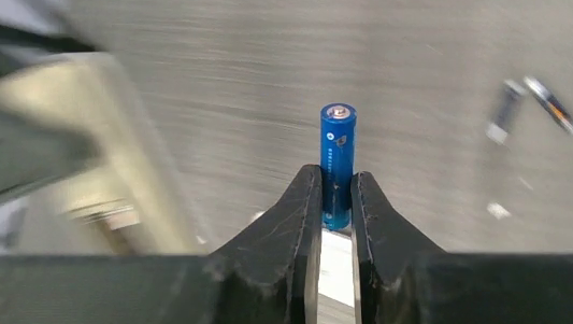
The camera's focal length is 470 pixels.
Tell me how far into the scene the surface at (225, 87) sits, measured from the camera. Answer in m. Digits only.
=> 0.474
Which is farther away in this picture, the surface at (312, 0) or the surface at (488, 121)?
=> surface at (312, 0)
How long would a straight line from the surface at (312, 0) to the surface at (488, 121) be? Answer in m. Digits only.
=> 0.196
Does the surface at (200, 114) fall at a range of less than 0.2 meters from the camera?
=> No.
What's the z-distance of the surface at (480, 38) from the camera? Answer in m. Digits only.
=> 0.331
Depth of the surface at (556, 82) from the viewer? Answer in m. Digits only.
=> 0.300
